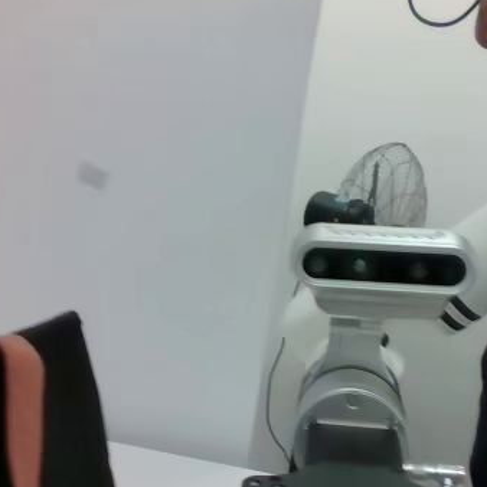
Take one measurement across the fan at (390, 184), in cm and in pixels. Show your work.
Physical size ~ 23.7 cm
Edge pixels: (359, 162), (426, 210)
Apparent size = sqrt((426 - 359)**2 + (210 - 162)**2) = 82 px
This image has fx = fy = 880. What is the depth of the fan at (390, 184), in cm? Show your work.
Depth = focal length * physical size / apparent size = 880 * 23.7 / 82 = 254.3 cm
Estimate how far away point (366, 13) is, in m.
2.512
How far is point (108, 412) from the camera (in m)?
0.893
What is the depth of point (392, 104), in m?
2.526
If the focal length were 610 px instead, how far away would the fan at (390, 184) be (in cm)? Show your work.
Depth = focal length * physical size / apparent size = 610 * 23.7 / 82 = 176.3 cm
